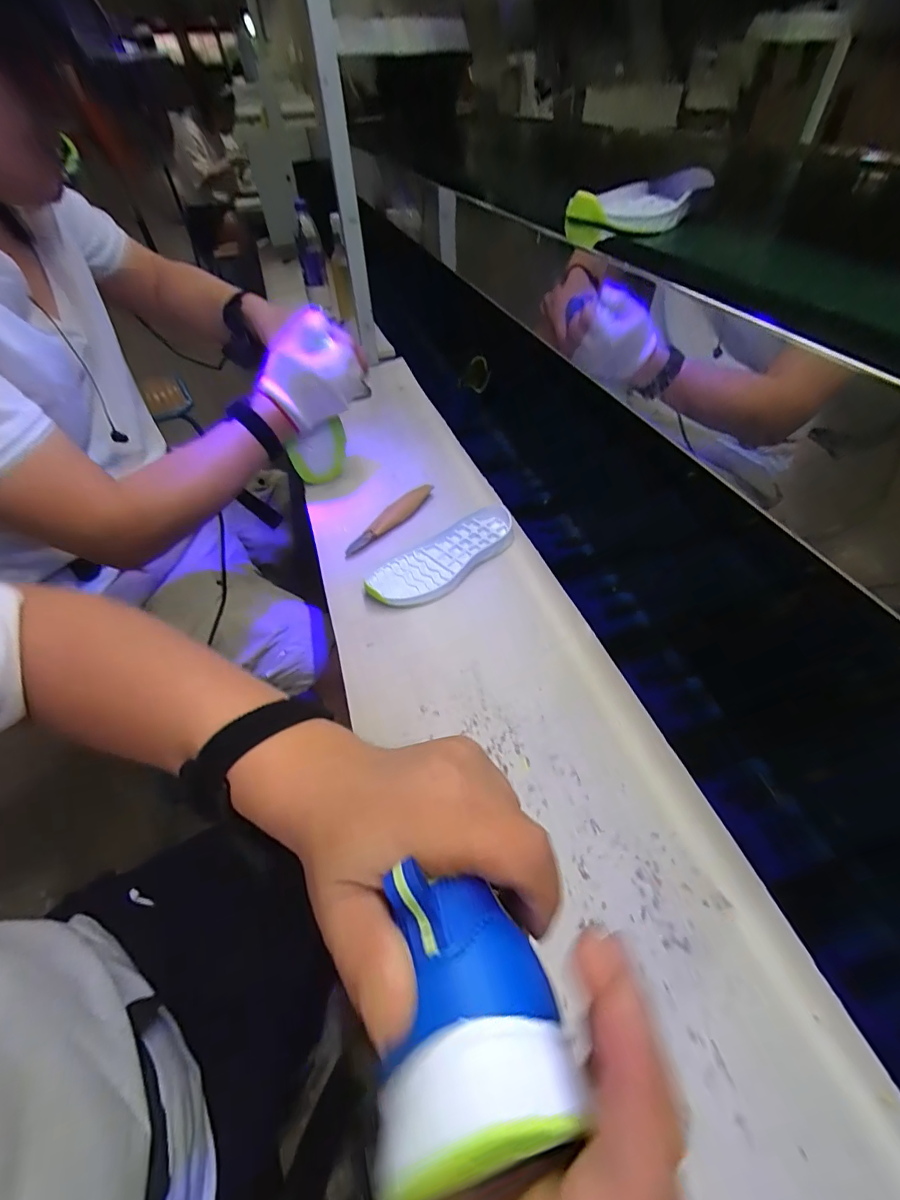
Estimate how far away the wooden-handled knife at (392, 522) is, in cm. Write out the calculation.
Edges: (345, 553), (432, 487)
Actual size across the view ≈ 14.6 cm
Size in the image = √((432 - 345)² + (553 - 487)²) = 109 px
Focal length ≈ 470 px
Distance = focal length · actual size / size in the image = 470 · 14.6 / 109 = 63.0 cm
